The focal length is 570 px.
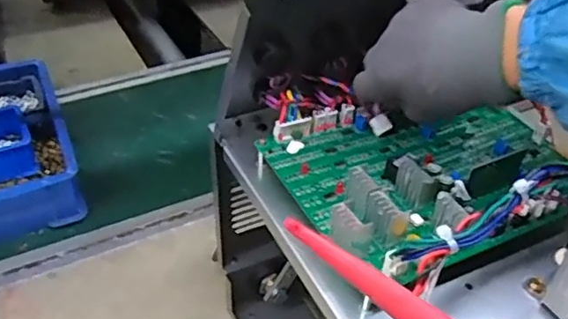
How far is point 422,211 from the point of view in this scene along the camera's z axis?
391mm

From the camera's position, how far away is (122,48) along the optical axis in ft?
3.48

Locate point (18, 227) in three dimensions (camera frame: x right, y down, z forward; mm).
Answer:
(-333, 86, 711)

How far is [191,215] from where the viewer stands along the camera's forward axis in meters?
0.75

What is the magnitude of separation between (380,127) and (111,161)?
501 mm

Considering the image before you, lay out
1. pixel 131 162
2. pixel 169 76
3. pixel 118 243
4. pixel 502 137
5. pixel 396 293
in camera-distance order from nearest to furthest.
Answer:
pixel 396 293 < pixel 502 137 < pixel 118 243 < pixel 131 162 < pixel 169 76

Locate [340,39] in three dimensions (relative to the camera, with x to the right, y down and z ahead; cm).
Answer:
(4.3, -9.2, 44.2)

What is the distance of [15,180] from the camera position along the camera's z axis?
0.74m

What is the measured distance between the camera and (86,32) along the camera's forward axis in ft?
3.61

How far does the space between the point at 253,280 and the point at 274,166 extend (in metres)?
0.24

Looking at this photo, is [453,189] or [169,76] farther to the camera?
[169,76]

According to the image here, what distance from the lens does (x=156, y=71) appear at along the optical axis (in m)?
1.01

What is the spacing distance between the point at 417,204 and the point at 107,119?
0.64 m

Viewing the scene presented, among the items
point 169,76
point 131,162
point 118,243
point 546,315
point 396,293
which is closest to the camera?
point 396,293

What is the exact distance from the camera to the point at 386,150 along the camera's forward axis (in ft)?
1.45

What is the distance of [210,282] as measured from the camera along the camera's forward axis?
65.2cm

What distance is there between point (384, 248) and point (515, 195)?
0.09m

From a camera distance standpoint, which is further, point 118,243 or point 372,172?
point 118,243

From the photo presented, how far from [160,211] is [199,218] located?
0.06m

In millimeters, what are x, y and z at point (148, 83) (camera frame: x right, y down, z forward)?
(-233, -131, 984)

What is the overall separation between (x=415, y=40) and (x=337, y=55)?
0.07 metres

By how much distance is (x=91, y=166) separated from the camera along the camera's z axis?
823 mm

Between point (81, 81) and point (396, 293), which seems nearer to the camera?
point (396, 293)
